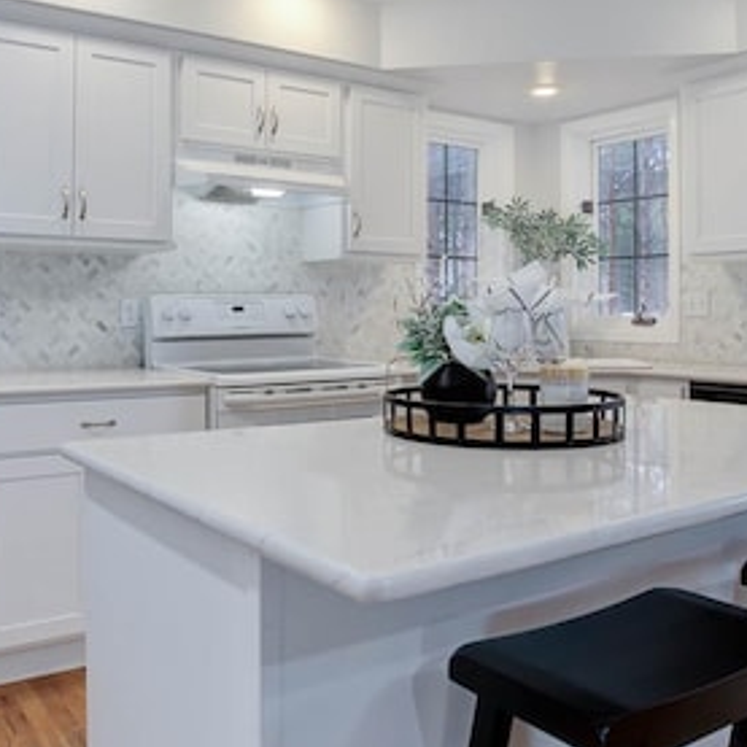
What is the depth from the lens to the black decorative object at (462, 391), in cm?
170.1
